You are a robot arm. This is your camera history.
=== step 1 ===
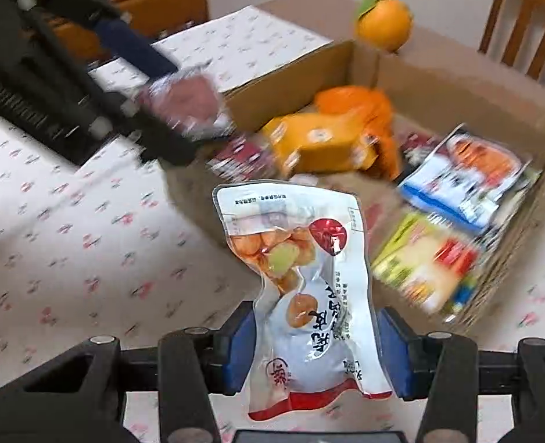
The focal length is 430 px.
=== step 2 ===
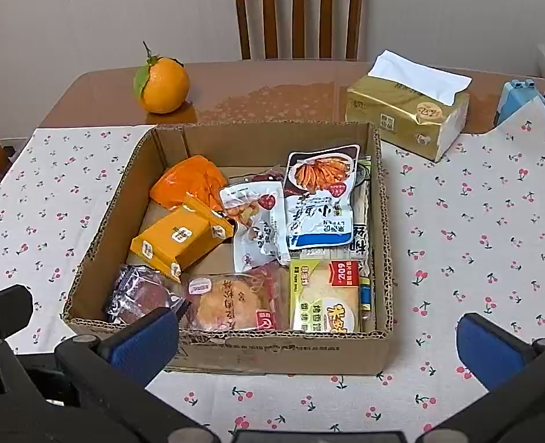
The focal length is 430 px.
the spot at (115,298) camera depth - 15 inches
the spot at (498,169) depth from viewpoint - 19 inches
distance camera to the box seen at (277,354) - 12 inches
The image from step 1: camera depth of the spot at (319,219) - 6 inches
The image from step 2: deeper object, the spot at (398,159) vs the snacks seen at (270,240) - The spot at (398,159)
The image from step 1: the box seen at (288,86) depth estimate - 16 inches
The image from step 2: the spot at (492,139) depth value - 20 inches
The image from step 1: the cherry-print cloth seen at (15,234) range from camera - 14 inches
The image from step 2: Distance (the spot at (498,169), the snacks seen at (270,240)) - 12 inches
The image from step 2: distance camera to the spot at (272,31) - 47 inches
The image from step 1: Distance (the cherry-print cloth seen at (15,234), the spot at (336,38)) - 19 inches
